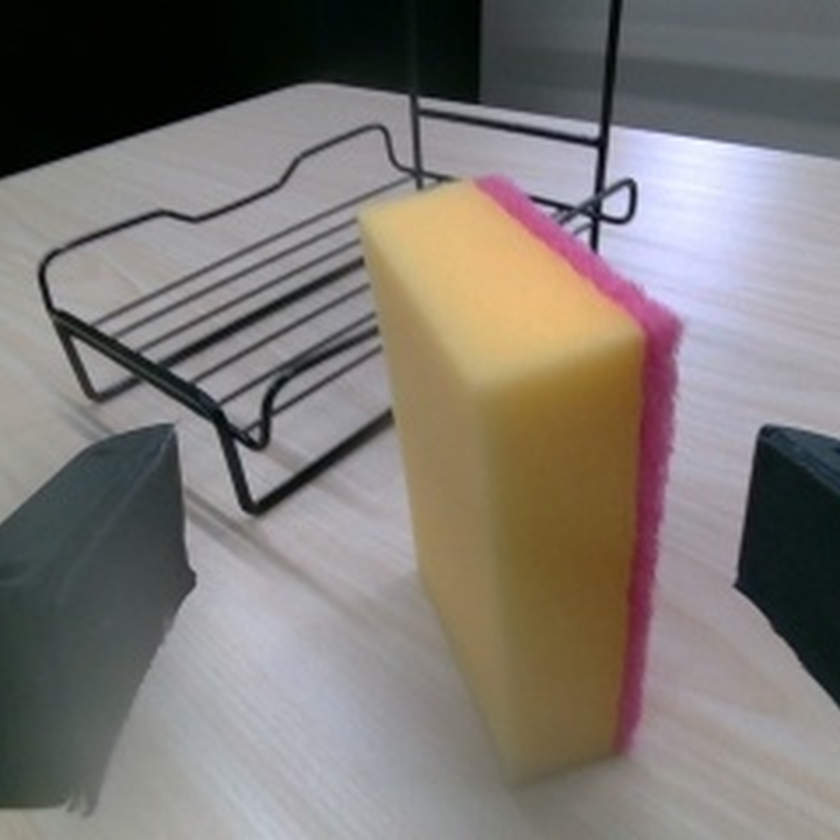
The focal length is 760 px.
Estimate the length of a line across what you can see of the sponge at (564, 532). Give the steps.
Real size ≈ 12.2 cm
Edges: (503, 180), (603, 756)
Apparent size = sqrt((603 - 503)^2 + (756 - 180)^2) = 585 px
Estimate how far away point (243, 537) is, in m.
0.234
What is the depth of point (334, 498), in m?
0.244
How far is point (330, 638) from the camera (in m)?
0.200
